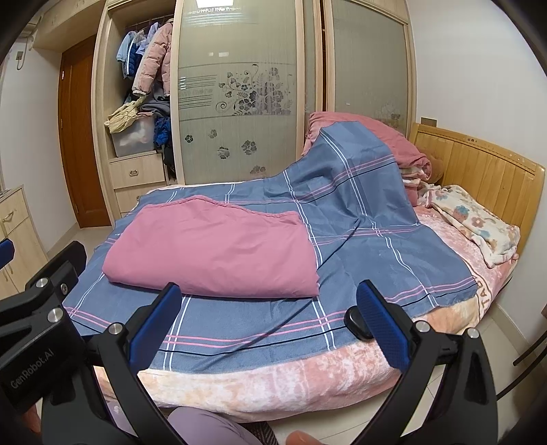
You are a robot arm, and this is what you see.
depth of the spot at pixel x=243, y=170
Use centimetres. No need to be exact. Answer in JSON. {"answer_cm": 132}
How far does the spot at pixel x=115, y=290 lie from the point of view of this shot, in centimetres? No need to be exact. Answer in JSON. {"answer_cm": 41}
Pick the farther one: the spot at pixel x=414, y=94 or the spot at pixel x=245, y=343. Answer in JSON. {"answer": "spot at pixel x=414, y=94"}
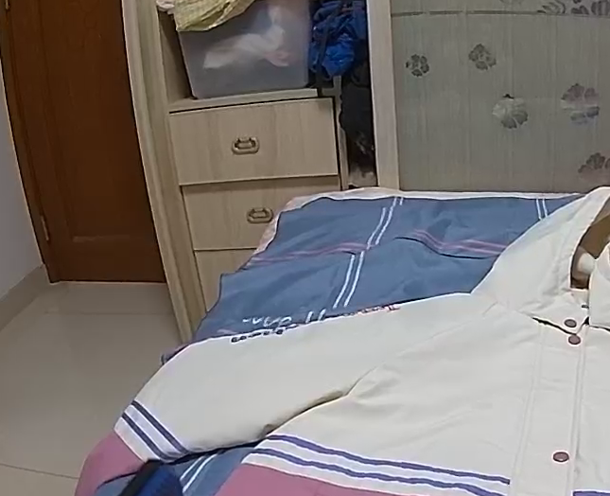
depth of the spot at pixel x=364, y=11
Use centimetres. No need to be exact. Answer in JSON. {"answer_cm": 124}
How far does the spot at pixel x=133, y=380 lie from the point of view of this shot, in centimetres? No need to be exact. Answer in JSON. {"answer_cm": 162}
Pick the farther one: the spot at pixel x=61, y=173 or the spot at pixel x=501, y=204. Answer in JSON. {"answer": "spot at pixel x=61, y=173"}
